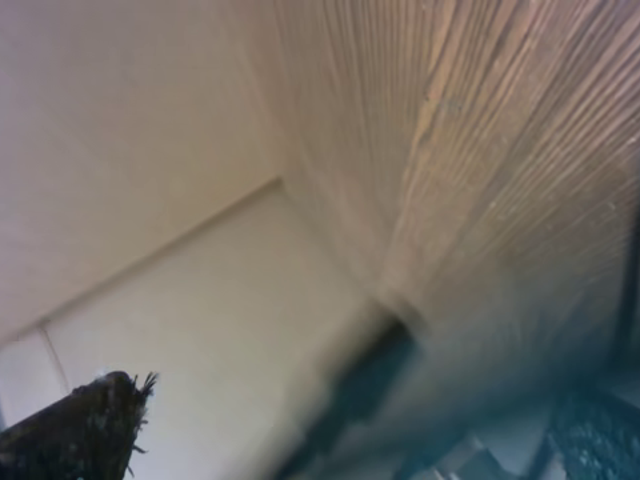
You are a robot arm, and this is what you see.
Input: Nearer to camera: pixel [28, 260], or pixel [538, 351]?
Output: pixel [538, 351]
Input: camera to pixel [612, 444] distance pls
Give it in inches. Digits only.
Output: 2.8
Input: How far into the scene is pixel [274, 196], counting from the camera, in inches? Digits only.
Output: 42.7
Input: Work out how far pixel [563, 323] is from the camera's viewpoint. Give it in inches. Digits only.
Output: 12.2
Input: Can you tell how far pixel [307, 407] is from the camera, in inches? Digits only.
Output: 36.7
